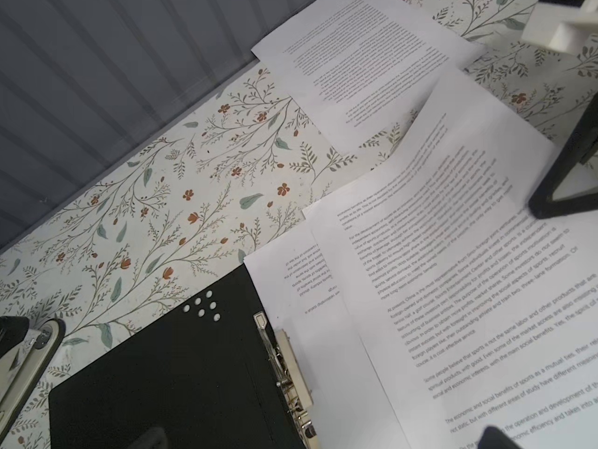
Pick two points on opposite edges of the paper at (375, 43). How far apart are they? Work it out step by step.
Physical size ≈ 21.0 cm
Opposite edges: (301, 107), (416, 9)
Size in the image = √((416 - 301)² + (107 - 9)²) = 151 px
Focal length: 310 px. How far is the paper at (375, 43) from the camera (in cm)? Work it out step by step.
Distance = focal length · physical size / size in the image = 310 · 21.0 / 151 = 43.1 cm
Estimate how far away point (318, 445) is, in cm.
26.4
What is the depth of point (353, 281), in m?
0.312
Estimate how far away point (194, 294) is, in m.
0.365
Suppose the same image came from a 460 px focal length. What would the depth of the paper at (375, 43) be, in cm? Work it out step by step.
Distance = focal length · physical size / size in the image = 460 · 21.0 / 151 = 64.0 cm
